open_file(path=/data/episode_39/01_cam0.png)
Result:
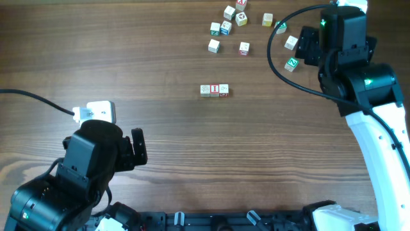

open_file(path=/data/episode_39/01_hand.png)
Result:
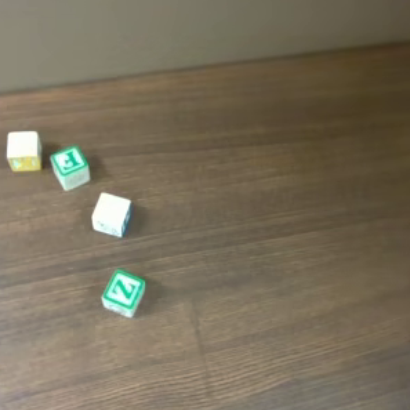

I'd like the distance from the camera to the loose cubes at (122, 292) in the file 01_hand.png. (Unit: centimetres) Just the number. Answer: 40.5
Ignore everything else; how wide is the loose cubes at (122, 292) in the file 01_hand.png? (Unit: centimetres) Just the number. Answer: 3.4
